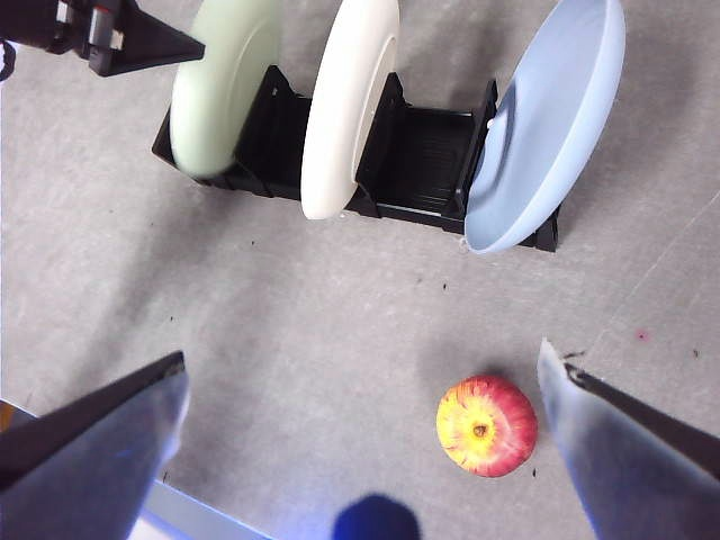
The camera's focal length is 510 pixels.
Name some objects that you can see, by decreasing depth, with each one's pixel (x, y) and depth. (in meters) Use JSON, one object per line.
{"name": "white plate", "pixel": [213, 97], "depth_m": 0.416}
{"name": "white plate", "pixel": [556, 107], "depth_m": 0.373}
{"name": "white plate", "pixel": [359, 56], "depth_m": 0.332}

